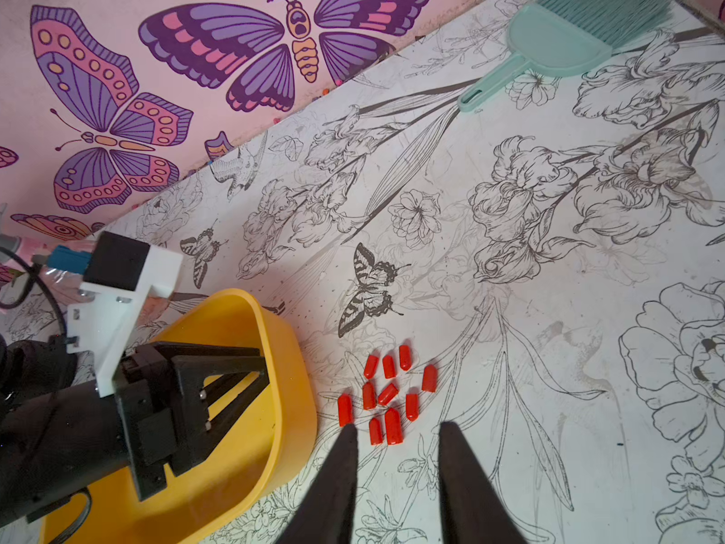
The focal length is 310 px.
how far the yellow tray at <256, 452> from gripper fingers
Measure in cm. 24.8 centimeters
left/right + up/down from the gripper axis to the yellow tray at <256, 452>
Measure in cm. left by 13.0 centimeters / down by 17.7 centimeters
